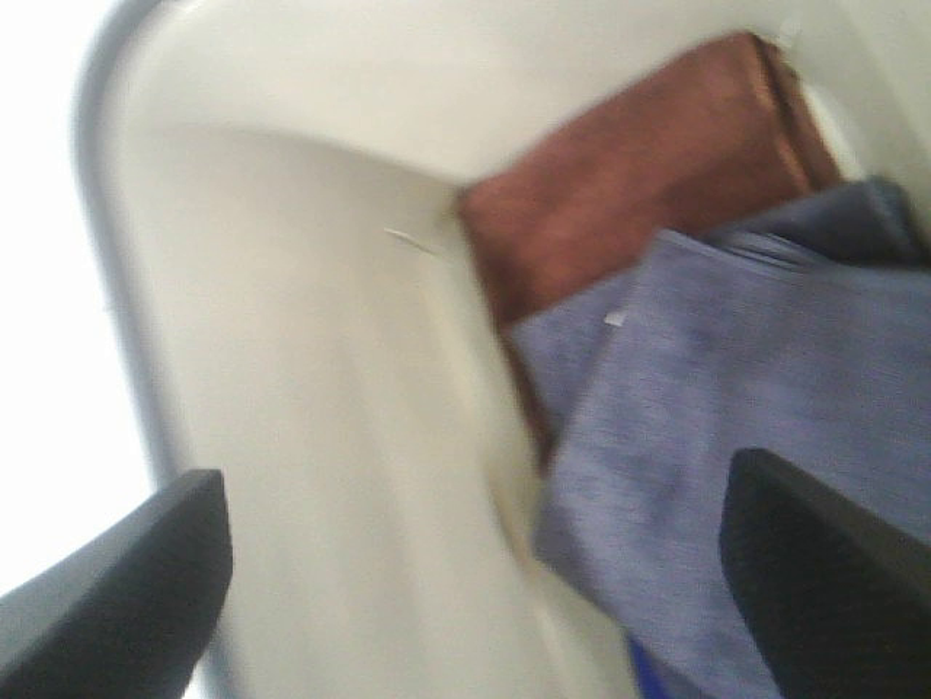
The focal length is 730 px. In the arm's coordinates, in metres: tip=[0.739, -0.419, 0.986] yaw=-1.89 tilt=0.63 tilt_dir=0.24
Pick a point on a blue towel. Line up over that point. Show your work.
Blue towel: at (726, 379)
Going straight down, the gripper lands at: (622, 469)
Error right in the image ≈ 0.041 m
Error up in the image ≈ 0.036 m
Image right, in the arm's axes = (cos(yaw), sin(yaw)) = (cos(-1.89), sin(-1.89)) = (-0.314, -0.949)
Image up, in the arm's axes = (-sin(yaw), cos(yaw)) = (0.949, -0.314)
Move = error right × image right + error up × image up = 0.041 × (-0.314, -0.949) + 0.036 × (0.949, -0.314) = (0.021, -0.050) m
Goal = tip + move = (0.739, -0.419) + (0.021, -0.050) = (0.760, -0.469) m
Distance to move = √(0.021² + (-0.050)²) = 0.054 m
Lined up before moving (within 0.02 m)? 0.054 ≥ 0.02, so no
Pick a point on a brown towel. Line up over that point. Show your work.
Brown towel: at (639, 174)
Going straight down, the gripper lands at: (622, 469)
Error right in the image ≈ 0.010 m
Error up in the image ≈ 0.131 m
Image right, in the arm's axes = (cos(yaw), sin(yaw)) = (cos(-1.89), sin(-1.89)) = (-0.314, -0.949)
Image up, in the arm's axes = (-sin(yaw), cos(yaw)) = (0.949, -0.314)
Move = error right × image right + error up × image up = 0.010 × (-0.314, -0.949) + 0.131 × (0.949, -0.314) = (0.121, -0.051) m
Goal = tip + move = (0.739, -0.419) + (0.121, -0.051) = (0.860, -0.470) m
Distance to move = √(0.121² + (-0.051)²) = 0.131 m
Lined up before moving (within 0.02 m)? 0.131 ≥ 0.02, so no
